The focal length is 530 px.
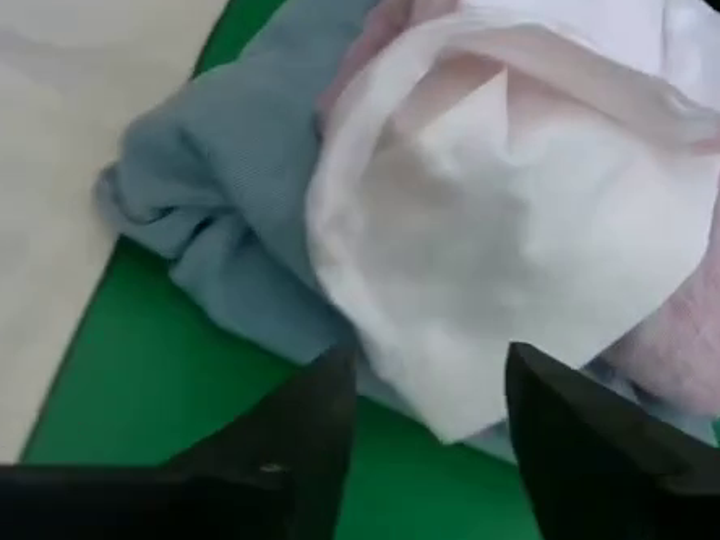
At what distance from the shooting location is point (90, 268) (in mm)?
179

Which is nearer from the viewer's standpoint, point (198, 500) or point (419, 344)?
point (198, 500)

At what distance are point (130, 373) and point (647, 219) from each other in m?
0.178

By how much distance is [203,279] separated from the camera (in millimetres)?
179

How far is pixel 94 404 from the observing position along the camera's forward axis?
0.160m

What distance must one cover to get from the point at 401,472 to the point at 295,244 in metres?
0.097

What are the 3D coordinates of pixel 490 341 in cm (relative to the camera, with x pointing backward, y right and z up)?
(-17.3, 4.3, -2.4)

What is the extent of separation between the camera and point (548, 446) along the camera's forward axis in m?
0.081

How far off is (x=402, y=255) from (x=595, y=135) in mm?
73

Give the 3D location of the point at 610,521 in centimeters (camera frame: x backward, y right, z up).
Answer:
(-6.4, 3.1, -3.2)

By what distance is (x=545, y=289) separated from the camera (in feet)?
0.542

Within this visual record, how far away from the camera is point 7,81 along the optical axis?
197 mm

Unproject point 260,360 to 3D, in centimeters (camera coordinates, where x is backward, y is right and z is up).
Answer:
(-19.1, -3.6, -3.3)

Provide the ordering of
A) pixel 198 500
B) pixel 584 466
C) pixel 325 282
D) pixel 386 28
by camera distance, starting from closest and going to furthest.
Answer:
pixel 198 500 → pixel 584 466 → pixel 325 282 → pixel 386 28

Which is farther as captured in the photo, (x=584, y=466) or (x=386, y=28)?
(x=386, y=28)

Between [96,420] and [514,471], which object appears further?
[514,471]

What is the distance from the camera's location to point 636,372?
8.01 inches

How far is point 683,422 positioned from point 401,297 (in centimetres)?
14.8

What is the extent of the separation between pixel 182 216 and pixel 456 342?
0.098 m

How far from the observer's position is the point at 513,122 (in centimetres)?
15.1

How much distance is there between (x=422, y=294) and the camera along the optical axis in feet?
0.530

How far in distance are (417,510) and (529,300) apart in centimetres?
9.0

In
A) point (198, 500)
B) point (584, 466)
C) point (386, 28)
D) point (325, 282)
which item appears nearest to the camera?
point (198, 500)
